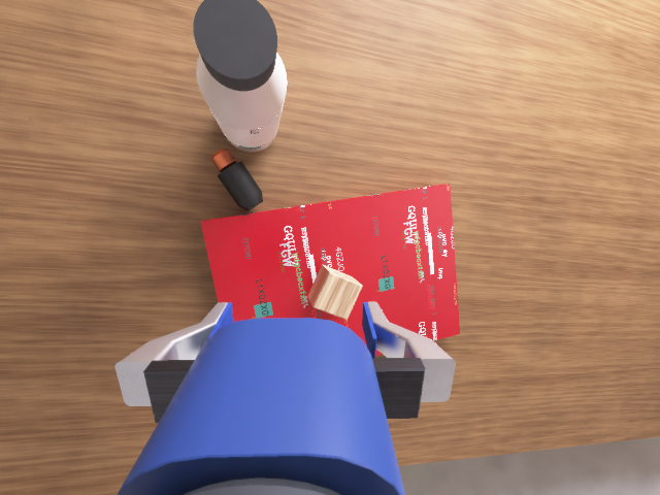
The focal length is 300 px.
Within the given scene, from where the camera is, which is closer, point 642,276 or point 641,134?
point 641,134

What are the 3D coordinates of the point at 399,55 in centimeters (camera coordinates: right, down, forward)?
(5.9, -16.3, 25.6)

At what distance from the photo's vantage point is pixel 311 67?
242 mm

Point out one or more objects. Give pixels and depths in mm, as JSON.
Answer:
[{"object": "block", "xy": [334, 292], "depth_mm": 227}, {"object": "plug", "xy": [237, 179], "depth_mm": 222}, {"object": "bottle", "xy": [242, 68], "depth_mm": 114}, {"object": "book", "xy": [350, 243], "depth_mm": 255}]

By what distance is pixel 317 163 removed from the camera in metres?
0.254

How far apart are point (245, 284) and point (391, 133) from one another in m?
0.179

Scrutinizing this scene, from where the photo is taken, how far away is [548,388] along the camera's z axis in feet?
1.149

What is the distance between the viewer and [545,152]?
0.302 meters

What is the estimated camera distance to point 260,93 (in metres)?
0.135

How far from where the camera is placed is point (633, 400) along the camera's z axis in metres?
0.386

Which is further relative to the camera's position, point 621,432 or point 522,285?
point 621,432

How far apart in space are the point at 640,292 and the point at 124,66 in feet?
1.868

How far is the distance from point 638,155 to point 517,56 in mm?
187

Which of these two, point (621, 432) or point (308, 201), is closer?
point (308, 201)

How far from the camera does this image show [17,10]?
0.646ft

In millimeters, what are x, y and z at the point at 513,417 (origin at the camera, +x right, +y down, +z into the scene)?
(210, 195, 345)

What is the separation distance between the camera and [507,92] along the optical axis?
0.283 metres

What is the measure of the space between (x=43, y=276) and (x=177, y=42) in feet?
0.651
